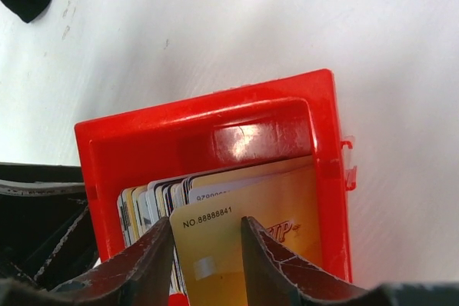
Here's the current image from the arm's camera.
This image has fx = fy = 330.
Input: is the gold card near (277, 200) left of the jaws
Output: No
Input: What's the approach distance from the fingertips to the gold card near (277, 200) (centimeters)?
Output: 0.8
